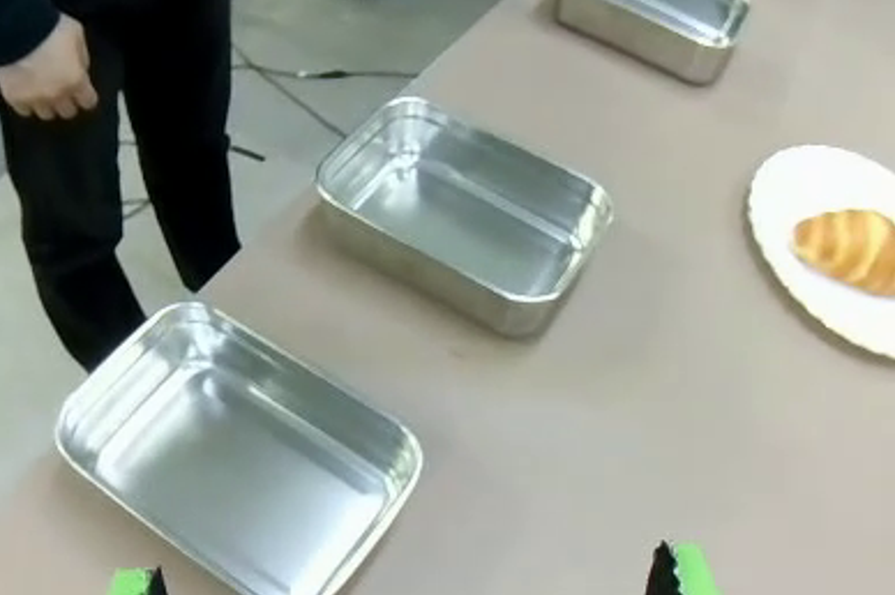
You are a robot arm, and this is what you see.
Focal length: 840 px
which is narrower irl: the croissant or the container located at (467, 217)?
Answer: croissant
Pretend the robot grabs the container located at (467, 217) and brings it to the croissant. Does the gripper carry it left or right in the frame?
Answer: right
Where the container located at (467, 217) is the reference, is the white plate located at (803, 183) right or left of it in the photo?
Answer: right
